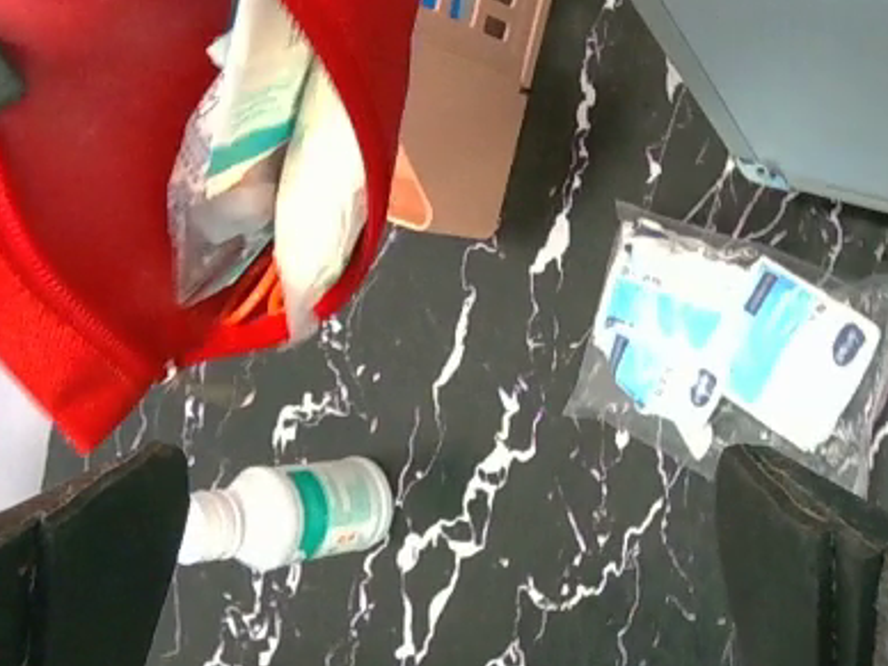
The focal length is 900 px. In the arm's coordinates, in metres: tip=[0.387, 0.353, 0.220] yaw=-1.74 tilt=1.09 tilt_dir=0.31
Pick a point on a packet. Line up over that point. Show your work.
Packet: pixel (722, 342)
Spot straight below the gripper: (846, 420)
Offset right in the image ≈ -0.041 m
Offset up in the image ≈ 0.027 m
Image right, in the arm's axes = (cos(yaw), sin(yaw)) = (cos(-1.74), sin(-1.74)) = (-0.168, -0.986)
Image up, in the arm's axes = (-sin(yaw), cos(yaw)) = (0.986, -0.168)
Move = offset right * image right + offset up * image up = -0.041 * (-0.168, -0.986) + 0.027 * (0.986, -0.168) = (0.034, 0.036) m
Goal = tip + move = (0.387, 0.353) + (0.034, 0.036) = (0.421, 0.389) m
Distance to move = sqrt(0.034^2 + 0.036^2) = 0.050 m
Lined up before the move (within 0.02 m)? 0.050 >= 0.02, so no
